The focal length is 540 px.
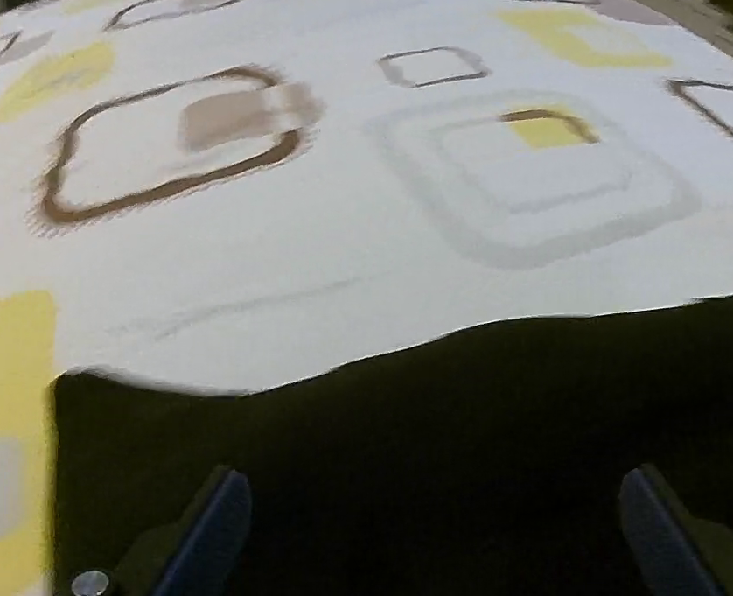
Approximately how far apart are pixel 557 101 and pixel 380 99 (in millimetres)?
178

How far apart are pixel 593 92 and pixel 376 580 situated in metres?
0.53

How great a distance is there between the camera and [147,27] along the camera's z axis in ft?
2.32

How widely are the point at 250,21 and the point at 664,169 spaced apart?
58.1 cm

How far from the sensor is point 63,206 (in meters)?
0.38

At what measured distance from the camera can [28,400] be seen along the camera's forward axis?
0.824ft

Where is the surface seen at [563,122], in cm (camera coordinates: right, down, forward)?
(17.9, -16.6, 45.8)

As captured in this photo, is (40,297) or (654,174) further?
(654,174)

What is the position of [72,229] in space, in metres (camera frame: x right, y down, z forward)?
(-0.219, -0.052, 0.354)

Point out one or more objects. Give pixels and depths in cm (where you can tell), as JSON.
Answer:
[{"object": "black pants", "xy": [476, 410]}, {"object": "bed", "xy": [345, 234], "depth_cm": 33.9}]

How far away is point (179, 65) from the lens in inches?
22.33

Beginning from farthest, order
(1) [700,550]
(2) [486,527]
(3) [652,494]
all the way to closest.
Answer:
(2) [486,527], (3) [652,494], (1) [700,550]

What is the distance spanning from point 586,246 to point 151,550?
12.54 inches

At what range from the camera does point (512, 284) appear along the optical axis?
1.004 feet

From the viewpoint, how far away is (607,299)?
298 mm

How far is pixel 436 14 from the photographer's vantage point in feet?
2.29

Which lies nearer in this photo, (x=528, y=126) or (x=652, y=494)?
(x=652, y=494)

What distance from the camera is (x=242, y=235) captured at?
1.118ft
